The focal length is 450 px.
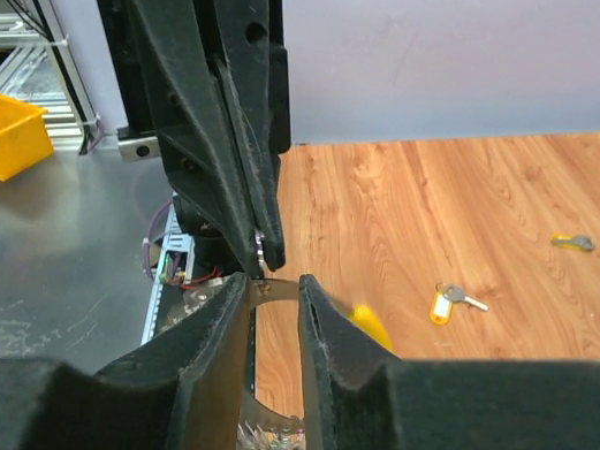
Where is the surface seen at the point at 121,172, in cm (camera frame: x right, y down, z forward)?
(-29.2, -8.7, 72.5)

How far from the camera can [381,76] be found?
75.8 centimetres

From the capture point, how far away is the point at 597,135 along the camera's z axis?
0.781 m

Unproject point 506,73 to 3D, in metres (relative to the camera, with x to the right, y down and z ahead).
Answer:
(0.350, -0.258, 0.762)

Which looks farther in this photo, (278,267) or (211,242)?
(211,242)

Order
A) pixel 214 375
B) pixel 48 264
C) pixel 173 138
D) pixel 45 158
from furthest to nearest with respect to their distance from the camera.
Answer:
pixel 45 158, pixel 48 264, pixel 173 138, pixel 214 375

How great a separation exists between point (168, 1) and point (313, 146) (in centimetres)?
63.1

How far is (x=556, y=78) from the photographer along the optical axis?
773mm

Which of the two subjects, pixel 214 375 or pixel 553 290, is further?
pixel 553 290

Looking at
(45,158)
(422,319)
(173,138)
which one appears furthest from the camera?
(45,158)

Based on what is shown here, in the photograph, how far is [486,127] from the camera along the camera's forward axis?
2.746 feet

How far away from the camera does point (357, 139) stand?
845 millimetres

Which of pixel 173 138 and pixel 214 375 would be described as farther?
pixel 173 138

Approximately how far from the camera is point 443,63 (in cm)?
74.6

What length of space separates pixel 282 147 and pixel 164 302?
0.394 metres

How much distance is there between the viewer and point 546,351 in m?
0.498

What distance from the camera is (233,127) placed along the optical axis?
0.501ft

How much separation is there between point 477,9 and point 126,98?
663mm

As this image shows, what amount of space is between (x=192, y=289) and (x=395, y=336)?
25.0 cm

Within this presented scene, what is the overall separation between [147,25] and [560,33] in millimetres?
776

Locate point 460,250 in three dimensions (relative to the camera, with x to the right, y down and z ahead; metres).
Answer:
(0.215, 0.034, 0.604)

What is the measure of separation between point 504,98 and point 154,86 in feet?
2.519

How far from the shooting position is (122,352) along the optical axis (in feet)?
1.641
